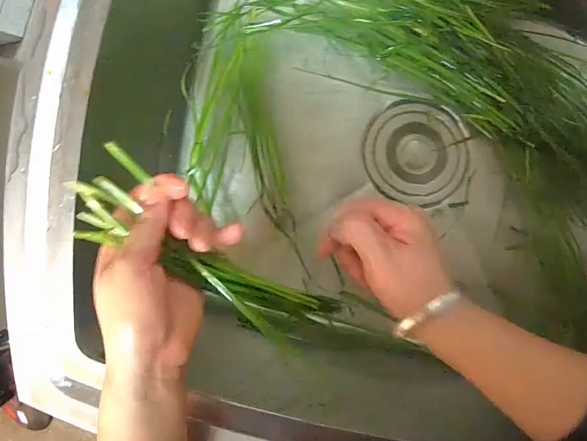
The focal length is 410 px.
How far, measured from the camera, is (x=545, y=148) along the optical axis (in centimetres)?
34.8

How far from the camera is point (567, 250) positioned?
0.35 m

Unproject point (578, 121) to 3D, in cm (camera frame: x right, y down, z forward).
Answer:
(29.0, -11.8, 33.7)

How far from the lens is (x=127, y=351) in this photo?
7.74 inches

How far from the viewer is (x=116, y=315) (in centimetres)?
19.8

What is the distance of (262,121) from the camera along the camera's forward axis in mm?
391

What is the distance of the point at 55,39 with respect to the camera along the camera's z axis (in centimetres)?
25.3

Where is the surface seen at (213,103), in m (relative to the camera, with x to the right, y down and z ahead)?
(-0.080, -0.119, 0.392)

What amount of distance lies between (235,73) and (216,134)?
2.56 inches

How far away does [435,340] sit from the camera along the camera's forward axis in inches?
9.34

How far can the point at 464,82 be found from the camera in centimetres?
35.1

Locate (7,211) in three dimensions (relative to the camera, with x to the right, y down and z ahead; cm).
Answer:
(-23.1, -1.9, 27.2)

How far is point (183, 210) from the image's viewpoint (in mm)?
235
